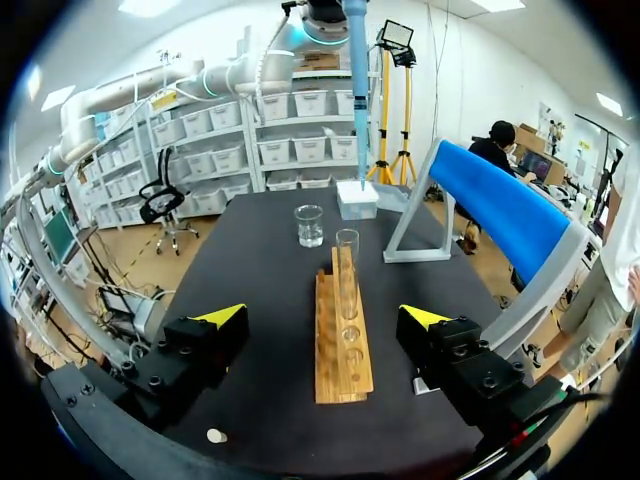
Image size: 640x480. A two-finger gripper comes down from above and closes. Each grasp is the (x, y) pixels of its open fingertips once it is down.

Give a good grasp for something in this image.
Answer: [[292, 224], [327, 221]]

